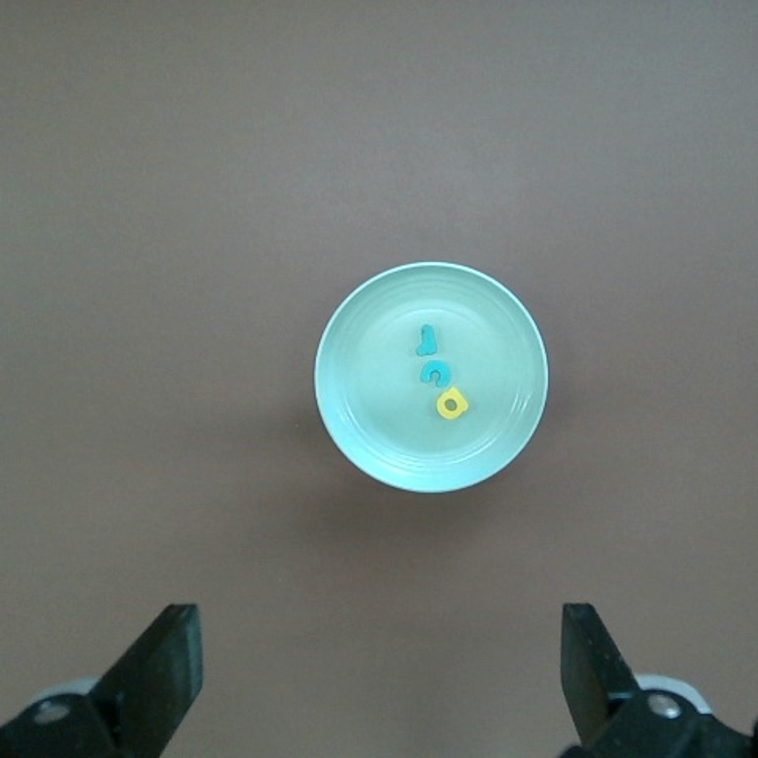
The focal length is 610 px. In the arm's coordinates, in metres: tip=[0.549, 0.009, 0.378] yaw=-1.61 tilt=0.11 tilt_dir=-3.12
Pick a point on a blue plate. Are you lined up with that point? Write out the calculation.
Blue plate: pixel (379, 386)
Where the gripper would land: (406, 371)
Offset right in the image: about -0.025 m
Offset up in the image: about -0.012 m
Image right, in the arm's axes = (cos(yaw), sin(yaw)) = (cos(-1.61), sin(-1.61)) = (-0.039, -0.999)
Image up, in the arm's axes = (-sin(yaw), cos(yaw)) = (0.999, -0.039)
Move = offset right * image right + offset up * image up = -0.025 * (-0.039, -0.999) + (-0.012) * (0.999, -0.039) = (-0.011, 0.025) m
Target = tip + move = (0.549, 0.009) + (-0.011, 0.025) = (0.538, 0.034) m
Length of the move = sqrt((-0.011)^2 + 0.025^2) = 0.027 m
Lined up (within 0.02 m)? 0.027 >= 0.02, so no
